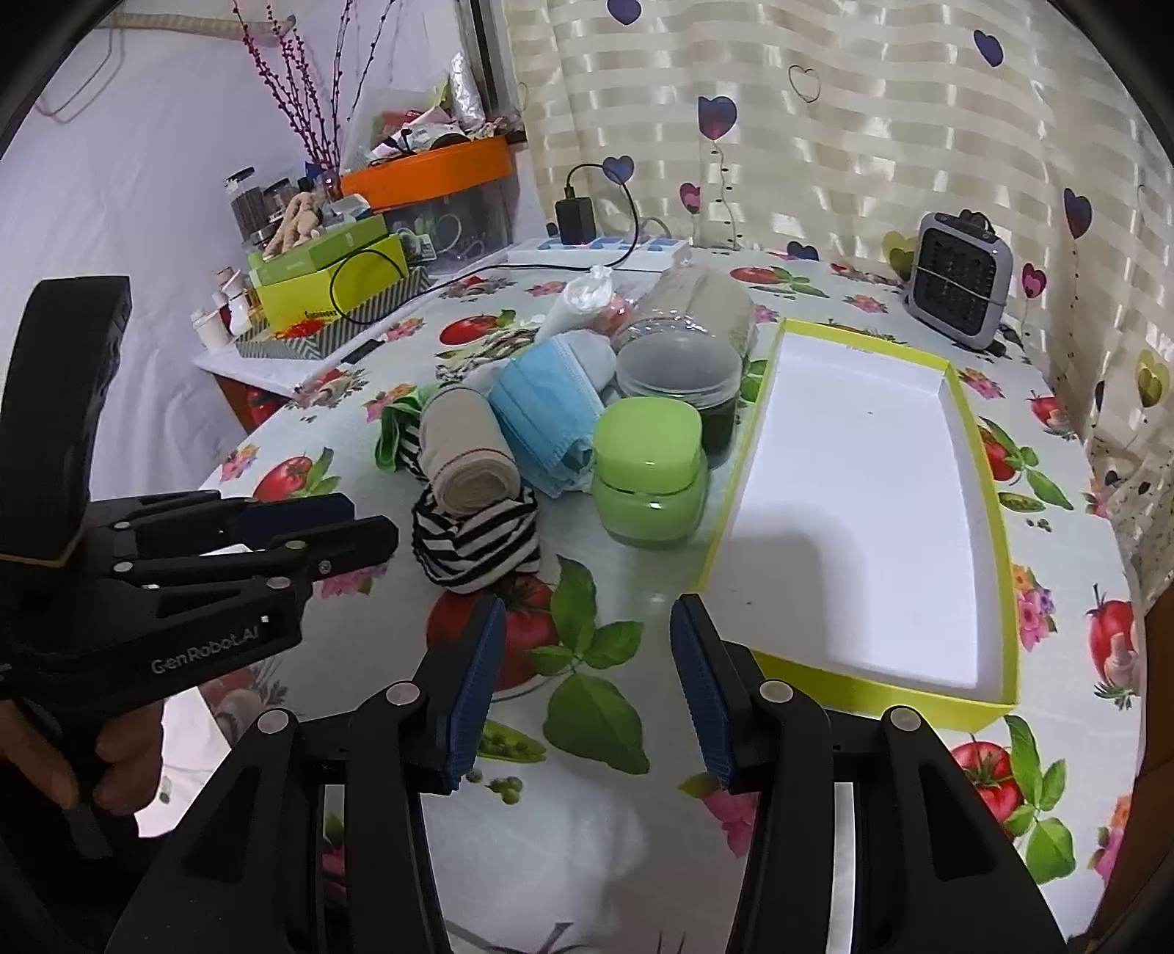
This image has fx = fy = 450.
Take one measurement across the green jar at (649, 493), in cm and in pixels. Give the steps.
Real size ≈ 7.2 cm
Edge pixels: (648, 546), (652, 397)
Apparent size = √((652 - 648)² + (546 - 397)²) = 149 px
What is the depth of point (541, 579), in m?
0.224
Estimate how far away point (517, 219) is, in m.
0.718
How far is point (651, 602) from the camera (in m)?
0.205
